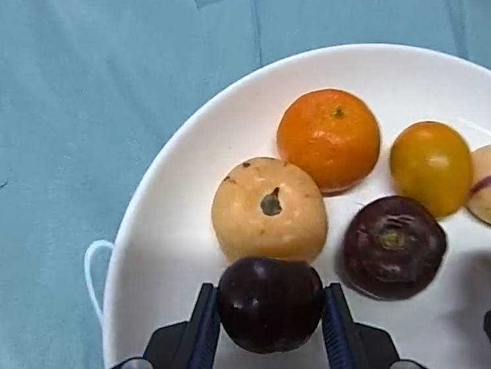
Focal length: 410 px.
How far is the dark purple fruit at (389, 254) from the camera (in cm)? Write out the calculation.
Physical size: about 4.2 cm
Edge pixels: (365, 296), (419, 204)
Size in pixels = sqrt((419 - 365)^2 + (296 - 204)^2) = 107 px
Distance from the camera = focal length * physical size / size in pixels = 410 * 4.2 / 107 = 16.1 cm
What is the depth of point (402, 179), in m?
0.163
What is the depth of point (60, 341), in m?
0.147
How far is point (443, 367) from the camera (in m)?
0.147
